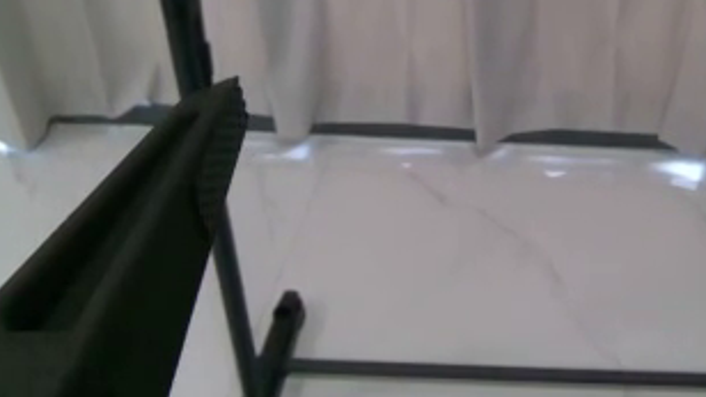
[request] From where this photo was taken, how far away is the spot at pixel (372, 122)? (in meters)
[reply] approx. 1.547 m
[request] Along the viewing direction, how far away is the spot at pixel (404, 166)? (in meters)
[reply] approx. 1.471 m
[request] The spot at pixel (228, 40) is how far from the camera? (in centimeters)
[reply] approx. 148.8 cm
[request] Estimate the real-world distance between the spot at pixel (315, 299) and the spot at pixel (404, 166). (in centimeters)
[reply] approx. 38.4 cm
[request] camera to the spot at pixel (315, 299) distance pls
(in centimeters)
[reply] approx. 119.9 cm
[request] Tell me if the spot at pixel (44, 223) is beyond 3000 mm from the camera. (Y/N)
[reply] N
